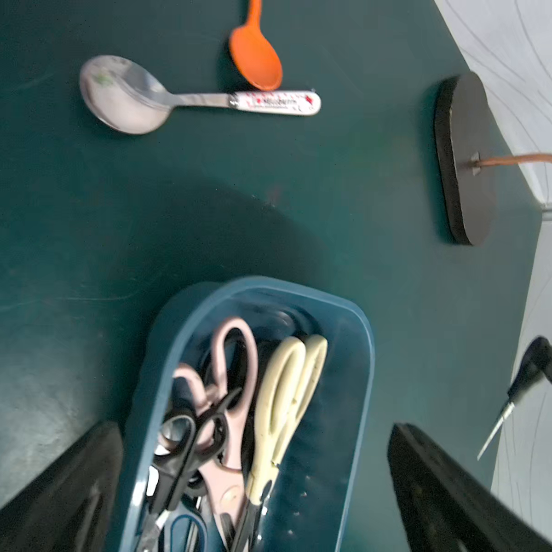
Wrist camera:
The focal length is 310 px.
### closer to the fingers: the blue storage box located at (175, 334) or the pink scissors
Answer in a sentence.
When the blue storage box and the pink scissors are compared by distance to the fingertips, the closer is the blue storage box.

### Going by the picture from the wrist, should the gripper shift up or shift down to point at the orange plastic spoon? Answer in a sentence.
In the gripper's camera frame, the direction toward the orange plastic spoon is up.

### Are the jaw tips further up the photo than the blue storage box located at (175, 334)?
No.

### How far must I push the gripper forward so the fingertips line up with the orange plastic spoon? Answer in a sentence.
Along the tool axis, the orange plastic spoon sits beyond the tool tip by 19 cm.

